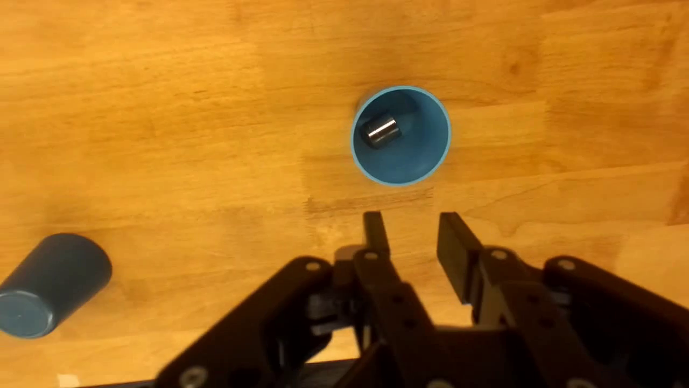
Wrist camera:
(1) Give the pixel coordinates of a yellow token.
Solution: Not in the image
(2) In three-dimensional space, how far apart are the spot at pixel <201, 192> and the spot at pixel <331, 194>? [millimetres]
Solution: 132 millimetres
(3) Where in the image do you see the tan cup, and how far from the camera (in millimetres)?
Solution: Not visible
(4) From this vantage point, how far off is the table seen at <188, 161>? [millimetres]
Solution: 386 millimetres
(5) what is distance of the spot at pixel <650, 316> to the camera
[millimetres]
Solution: 98 millimetres
